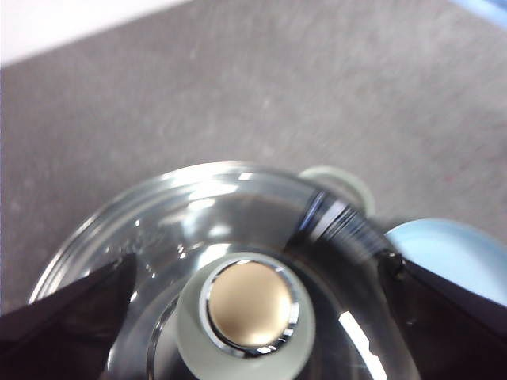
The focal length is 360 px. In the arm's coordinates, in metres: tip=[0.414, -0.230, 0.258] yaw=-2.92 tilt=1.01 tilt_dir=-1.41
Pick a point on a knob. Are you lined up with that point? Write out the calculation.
Knob: pixel (246, 316)
Going straight down, the gripper lands at: (251, 306)
Offset right in the picture: about -0.002 m
Offset up in the picture: about -0.005 m
Picture right, in the arm's axes = (cos(yaw), sin(yaw)) = (cos(-2.92), sin(-2.92)) = (-0.976, -0.220)
Picture up, in the arm's axes = (-sin(yaw), cos(yaw)) = (0.220, -0.976)
Move = offset right * picture right + offset up * picture up = -0.002 * (-0.976, -0.220) + (-0.005) * (0.220, -0.976) = (0.001, 0.005) m
New position = tip + move = (0.414, -0.230) + (0.001, 0.005) = (0.415, -0.225) m
Length of the move = sqrt(0.001^2 + 0.005^2) = 0.005 m
Lined up (within 0.02 m)? 0.005 < 0.02, so yes
